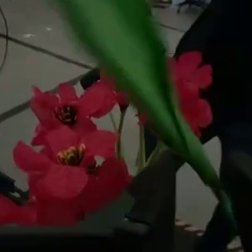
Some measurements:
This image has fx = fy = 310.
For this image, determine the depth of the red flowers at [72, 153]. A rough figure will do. Approx. 5 in
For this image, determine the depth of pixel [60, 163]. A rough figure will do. Approx. 5 in
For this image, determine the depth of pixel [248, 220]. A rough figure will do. Approx. 3 in
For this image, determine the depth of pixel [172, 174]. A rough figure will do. Approx. 3 in
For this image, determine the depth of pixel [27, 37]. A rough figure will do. Approx. 132 in
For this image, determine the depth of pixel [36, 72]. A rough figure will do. Approx. 108 in
